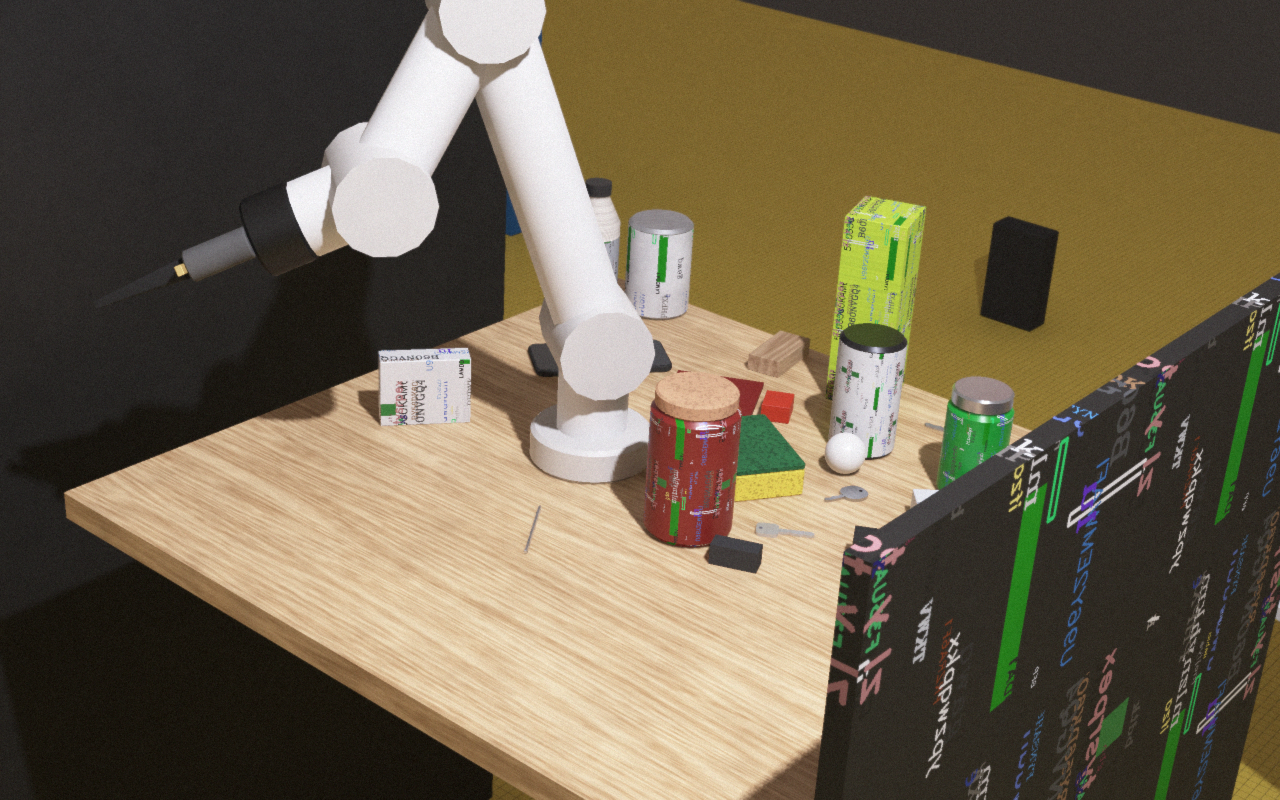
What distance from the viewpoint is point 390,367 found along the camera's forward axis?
70.59 inches

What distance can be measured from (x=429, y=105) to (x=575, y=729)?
0.535m

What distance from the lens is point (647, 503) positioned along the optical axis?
5.392 feet

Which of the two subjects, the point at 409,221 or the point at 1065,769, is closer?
the point at 1065,769

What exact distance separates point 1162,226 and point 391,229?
3.971m

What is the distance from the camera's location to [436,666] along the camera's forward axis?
57.10 inches

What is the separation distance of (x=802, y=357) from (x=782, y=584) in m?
0.478

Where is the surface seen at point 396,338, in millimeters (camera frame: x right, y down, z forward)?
(-296, -75, 2232)

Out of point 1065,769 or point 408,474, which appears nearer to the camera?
point 1065,769

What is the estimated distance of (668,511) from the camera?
1.622 meters

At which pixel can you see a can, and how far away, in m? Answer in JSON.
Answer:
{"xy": [869, 386], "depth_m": 1.771}

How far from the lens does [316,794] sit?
7.854 ft

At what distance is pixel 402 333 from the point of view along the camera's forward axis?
88.07 inches

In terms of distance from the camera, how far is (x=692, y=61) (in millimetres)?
6419

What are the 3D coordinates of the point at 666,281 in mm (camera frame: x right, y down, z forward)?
(30, -134, 2071)

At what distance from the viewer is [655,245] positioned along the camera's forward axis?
205.1 centimetres

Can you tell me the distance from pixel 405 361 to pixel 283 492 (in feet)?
0.622

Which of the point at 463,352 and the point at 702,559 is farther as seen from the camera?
the point at 463,352

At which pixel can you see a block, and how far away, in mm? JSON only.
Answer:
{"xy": [778, 406], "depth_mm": 1867}
